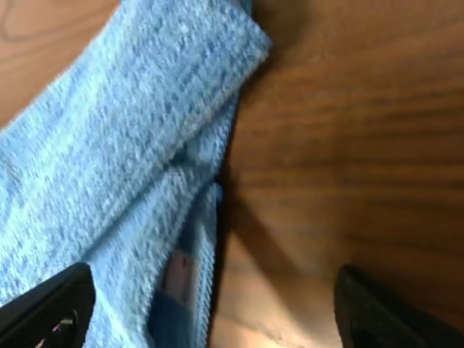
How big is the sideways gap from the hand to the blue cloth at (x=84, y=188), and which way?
That's 54 millimetres left.
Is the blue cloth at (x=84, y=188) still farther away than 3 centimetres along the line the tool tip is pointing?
Yep.
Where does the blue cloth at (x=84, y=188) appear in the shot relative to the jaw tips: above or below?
In the shot, the blue cloth at (x=84, y=188) is above the jaw tips.
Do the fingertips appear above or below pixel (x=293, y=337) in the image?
In the image, the fingertips are above pixel (x=293, y=337).
